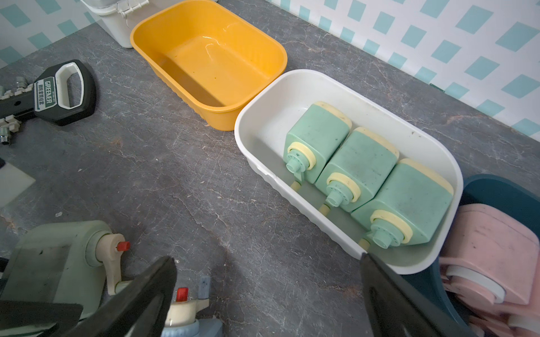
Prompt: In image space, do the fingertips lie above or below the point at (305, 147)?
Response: below

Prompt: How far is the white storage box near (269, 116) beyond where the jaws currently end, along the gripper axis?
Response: 9.0 in

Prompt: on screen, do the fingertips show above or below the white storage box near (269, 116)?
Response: below

